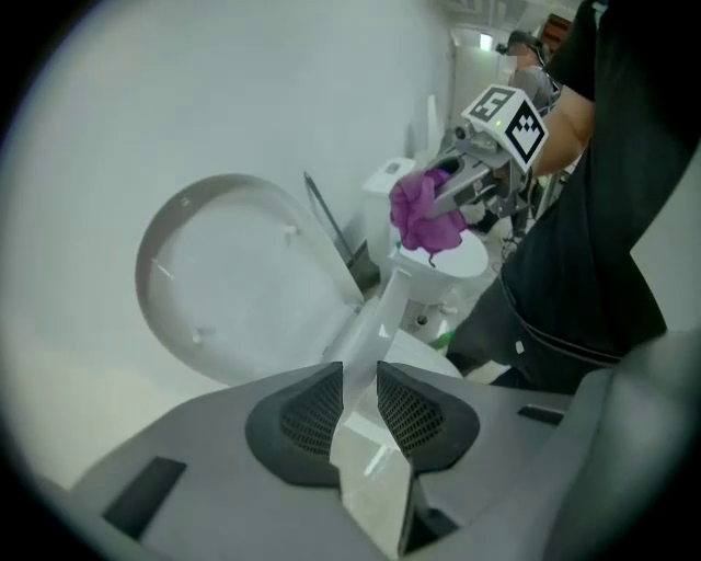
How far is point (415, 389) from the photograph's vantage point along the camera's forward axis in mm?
70

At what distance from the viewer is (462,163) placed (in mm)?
166

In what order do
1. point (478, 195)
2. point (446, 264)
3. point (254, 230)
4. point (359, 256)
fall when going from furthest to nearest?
point (359, 256)
point (446, 264)
point (254, 230)
point (478, 195)

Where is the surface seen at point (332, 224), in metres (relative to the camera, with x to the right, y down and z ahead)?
(-0.139, -0.303, 0.867)

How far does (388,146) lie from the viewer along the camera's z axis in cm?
100.8

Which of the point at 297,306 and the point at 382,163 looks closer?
the point at 297,306

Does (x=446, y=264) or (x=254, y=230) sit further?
(x=446, y=264)

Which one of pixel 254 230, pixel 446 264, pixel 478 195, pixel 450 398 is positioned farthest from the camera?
pixel 446 264

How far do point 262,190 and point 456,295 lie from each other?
55.33 inches

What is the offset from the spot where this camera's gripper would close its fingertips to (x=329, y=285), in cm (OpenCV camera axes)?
(-9.1, -3.8, 36.3)

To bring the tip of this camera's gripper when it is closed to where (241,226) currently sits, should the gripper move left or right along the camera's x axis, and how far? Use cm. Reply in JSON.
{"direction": "left", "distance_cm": 20.5}

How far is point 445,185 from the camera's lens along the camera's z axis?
174mm

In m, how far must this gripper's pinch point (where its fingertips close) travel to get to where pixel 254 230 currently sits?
0.283

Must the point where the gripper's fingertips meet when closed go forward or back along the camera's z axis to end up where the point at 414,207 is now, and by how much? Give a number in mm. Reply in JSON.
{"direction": "forward", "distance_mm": 69}

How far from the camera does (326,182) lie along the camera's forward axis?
72.6cm

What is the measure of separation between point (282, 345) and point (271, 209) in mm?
333

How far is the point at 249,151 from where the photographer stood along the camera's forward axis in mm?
383

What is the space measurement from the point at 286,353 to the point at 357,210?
94.1 cm

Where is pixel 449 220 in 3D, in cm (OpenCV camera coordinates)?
(12.2, -7.9, 19.9)

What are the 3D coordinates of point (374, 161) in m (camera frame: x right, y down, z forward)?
(0.105, -0.784, 0.961)

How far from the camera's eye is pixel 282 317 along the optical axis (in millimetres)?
383

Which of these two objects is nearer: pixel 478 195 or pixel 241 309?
pixel 478 195

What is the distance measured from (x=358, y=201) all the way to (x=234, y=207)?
2.991 feet

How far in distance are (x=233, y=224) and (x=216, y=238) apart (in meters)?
0.037

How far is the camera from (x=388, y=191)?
1.849ft

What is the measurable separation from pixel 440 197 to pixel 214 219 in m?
0.319

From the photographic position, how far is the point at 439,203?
17.7 cm
